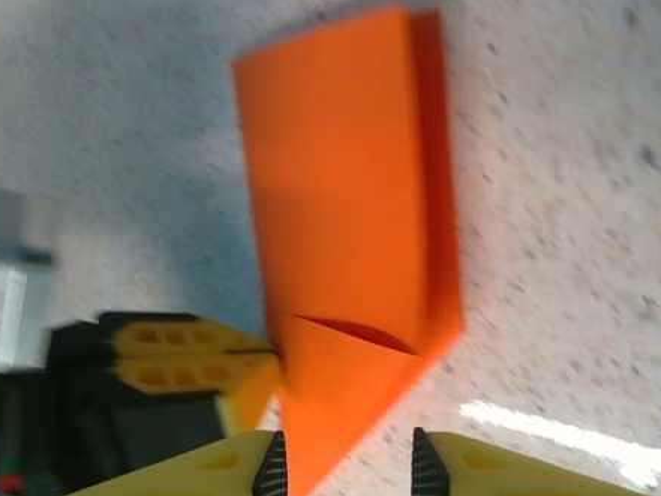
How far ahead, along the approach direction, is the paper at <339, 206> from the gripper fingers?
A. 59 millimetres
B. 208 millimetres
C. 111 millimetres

C

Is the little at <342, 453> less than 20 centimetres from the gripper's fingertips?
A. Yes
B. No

A

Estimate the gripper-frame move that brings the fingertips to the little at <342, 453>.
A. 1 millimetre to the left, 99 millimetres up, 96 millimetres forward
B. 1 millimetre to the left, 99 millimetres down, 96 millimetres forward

B

